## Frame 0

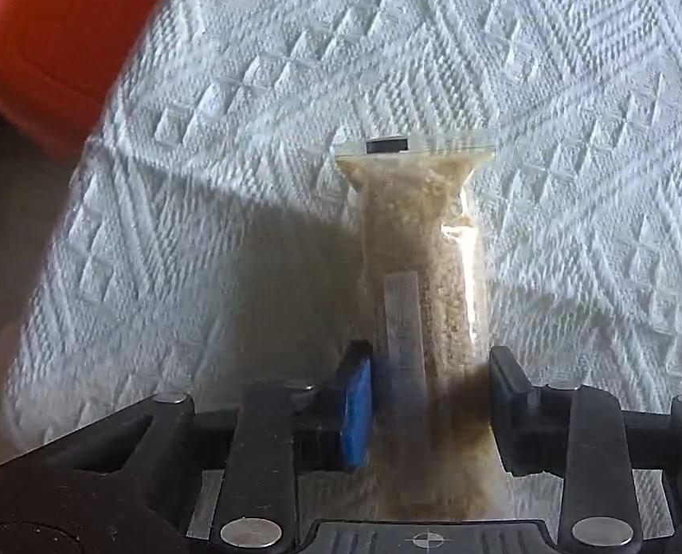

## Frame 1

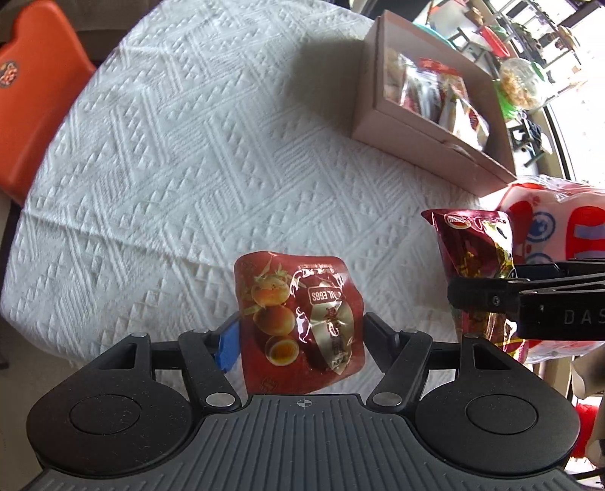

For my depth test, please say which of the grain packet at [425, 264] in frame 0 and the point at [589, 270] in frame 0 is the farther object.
The point at [589, 270] in frame 0

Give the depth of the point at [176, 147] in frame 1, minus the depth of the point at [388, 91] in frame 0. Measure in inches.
1.6 in

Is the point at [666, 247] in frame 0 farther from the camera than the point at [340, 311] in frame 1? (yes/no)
Yes

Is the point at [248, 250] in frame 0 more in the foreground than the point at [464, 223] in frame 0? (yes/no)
No

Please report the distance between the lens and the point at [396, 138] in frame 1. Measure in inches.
About 10.1 in

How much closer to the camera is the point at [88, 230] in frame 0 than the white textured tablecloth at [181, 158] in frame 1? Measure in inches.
1.6 in

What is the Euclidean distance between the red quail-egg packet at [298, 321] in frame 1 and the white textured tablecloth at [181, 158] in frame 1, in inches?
About 7.1 in

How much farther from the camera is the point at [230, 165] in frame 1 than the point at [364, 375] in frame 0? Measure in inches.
4.4 in

